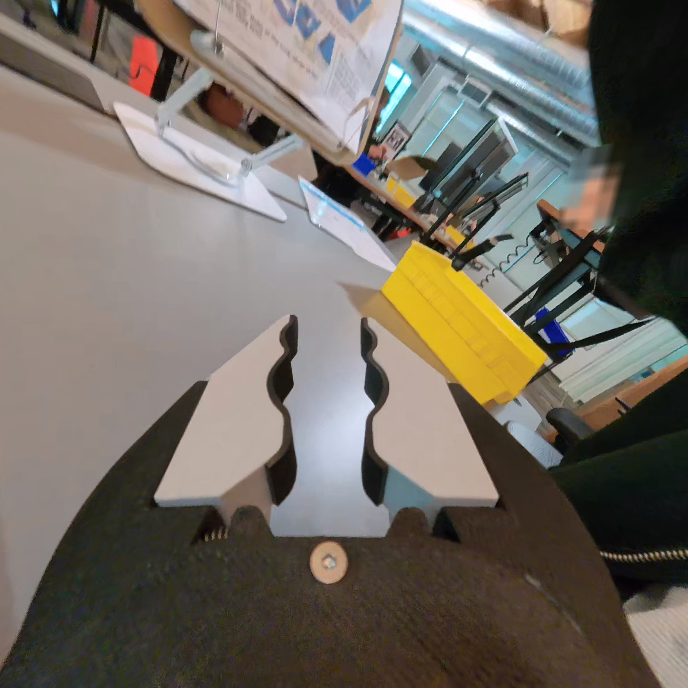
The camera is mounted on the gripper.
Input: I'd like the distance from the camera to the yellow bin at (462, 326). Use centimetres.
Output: 51
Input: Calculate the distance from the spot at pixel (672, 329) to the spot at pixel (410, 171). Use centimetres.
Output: 422
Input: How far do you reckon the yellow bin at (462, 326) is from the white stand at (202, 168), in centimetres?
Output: 45
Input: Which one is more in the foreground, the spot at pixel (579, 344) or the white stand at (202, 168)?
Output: white stand at (202, 168)
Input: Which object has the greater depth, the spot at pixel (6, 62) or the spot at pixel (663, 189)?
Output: spot at pixel (6, 62)
